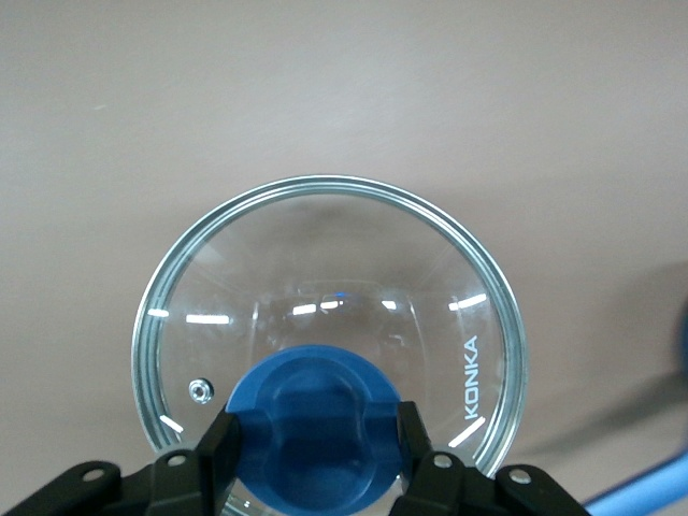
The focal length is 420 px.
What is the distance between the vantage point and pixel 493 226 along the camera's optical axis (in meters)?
0.345

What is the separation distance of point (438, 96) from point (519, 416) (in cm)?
24.0

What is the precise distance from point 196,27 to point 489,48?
0.221 metres

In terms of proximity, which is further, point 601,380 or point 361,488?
point 601,380

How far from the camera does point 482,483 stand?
11.1cm

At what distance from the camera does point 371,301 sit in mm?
298

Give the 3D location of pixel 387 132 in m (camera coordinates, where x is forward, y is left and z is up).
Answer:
(0.327, -0.032, 0.102)

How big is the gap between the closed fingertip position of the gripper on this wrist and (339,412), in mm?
29

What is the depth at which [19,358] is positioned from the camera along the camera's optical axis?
1.194ft

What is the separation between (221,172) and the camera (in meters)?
0.331

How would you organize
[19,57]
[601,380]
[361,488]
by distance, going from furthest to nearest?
[601,380]
[19,57]
[361,488]

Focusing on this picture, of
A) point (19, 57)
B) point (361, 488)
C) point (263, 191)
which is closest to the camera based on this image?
point (361, 488)

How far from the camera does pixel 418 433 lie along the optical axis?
0.430ft

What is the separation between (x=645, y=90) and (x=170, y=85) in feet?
1.208

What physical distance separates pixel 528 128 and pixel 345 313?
20.5cm

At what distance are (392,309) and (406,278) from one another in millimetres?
24

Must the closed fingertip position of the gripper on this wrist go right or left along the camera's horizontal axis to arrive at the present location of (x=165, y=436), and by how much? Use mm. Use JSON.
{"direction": "left", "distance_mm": 73}

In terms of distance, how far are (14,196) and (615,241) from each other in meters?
0.496

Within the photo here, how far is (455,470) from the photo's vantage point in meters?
0.110

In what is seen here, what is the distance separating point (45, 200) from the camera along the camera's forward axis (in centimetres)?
33.3

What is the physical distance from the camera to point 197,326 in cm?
27.3

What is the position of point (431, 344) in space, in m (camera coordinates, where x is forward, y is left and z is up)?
(0.297, -0.060, -0.058)

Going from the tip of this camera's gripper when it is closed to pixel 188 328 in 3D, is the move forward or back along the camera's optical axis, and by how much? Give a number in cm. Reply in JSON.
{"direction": "forward", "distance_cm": 10.5}

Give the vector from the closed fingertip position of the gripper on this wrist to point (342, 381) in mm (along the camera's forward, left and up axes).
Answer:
(-26, -9, 23)

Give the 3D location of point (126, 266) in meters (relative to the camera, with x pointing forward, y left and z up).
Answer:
(0.344, 0.184, -0.003)

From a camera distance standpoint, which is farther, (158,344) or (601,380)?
(601,380)

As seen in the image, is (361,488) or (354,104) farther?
(354,104)
